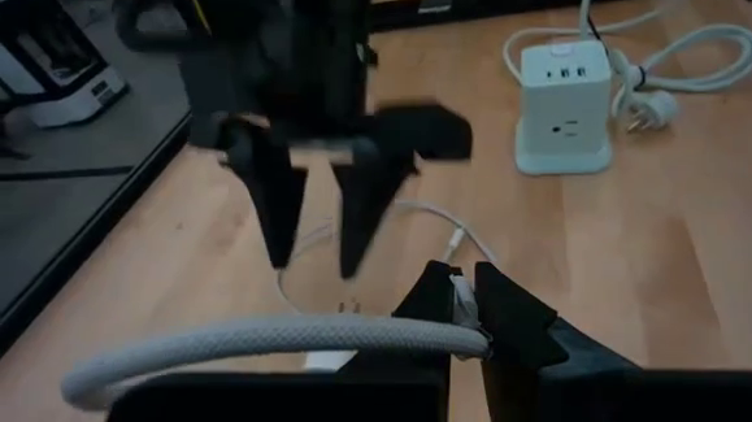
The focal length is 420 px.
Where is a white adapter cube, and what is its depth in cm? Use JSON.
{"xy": [564, 146], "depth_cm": 36.2}
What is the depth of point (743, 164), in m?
0.340
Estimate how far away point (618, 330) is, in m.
0.271
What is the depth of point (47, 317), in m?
0.390
